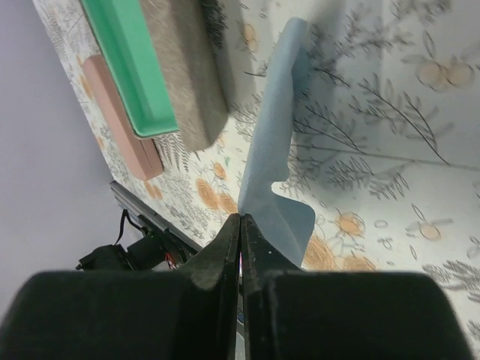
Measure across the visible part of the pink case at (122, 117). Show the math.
Actual span: about 15.9 cm
Edges: (93, 55), (151, 178)
Span in pixels = sqrt((151 - 93)^2 + (178 - 55)^2) = 136 px
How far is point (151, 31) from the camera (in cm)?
15.0
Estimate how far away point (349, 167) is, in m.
0.166
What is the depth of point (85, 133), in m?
0.732
